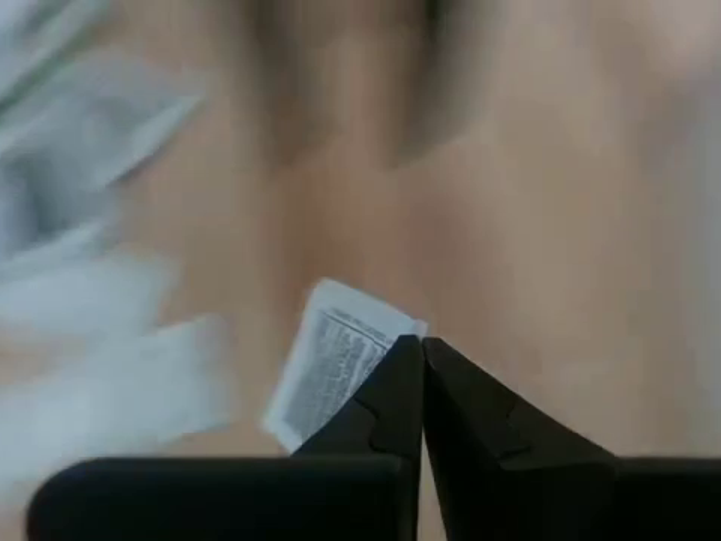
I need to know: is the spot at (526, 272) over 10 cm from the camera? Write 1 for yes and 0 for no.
1
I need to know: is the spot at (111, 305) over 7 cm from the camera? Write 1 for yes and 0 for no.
1
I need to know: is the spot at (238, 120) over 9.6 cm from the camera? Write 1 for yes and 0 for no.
1
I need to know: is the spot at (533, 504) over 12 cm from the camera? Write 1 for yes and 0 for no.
0
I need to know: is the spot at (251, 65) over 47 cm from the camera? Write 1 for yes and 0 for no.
0
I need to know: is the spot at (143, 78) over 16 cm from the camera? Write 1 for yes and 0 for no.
1
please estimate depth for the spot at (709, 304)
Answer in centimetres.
18.3 cm
